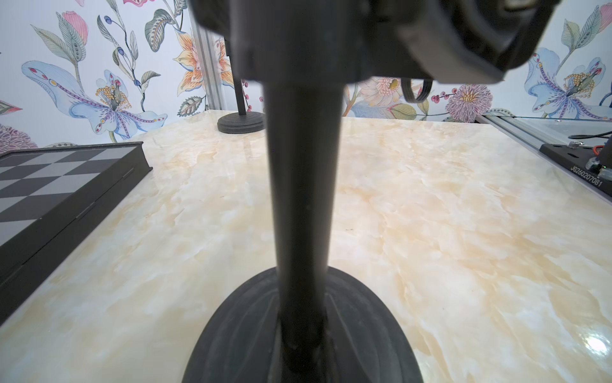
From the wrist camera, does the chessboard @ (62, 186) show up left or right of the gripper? left
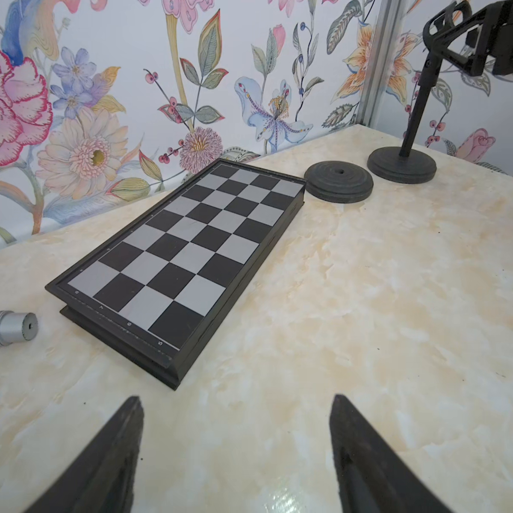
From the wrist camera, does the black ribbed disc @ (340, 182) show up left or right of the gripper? right
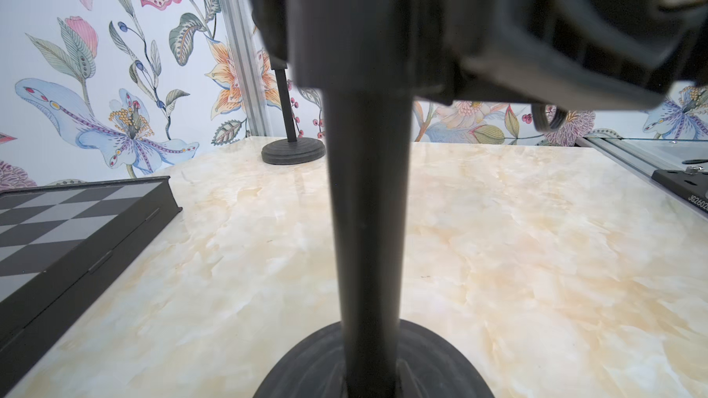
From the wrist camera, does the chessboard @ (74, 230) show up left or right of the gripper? left
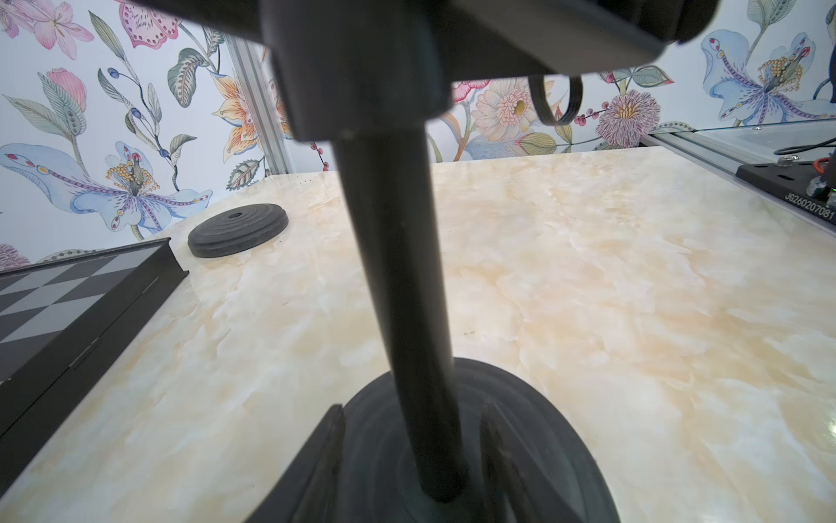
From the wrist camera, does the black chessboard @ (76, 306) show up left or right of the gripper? left
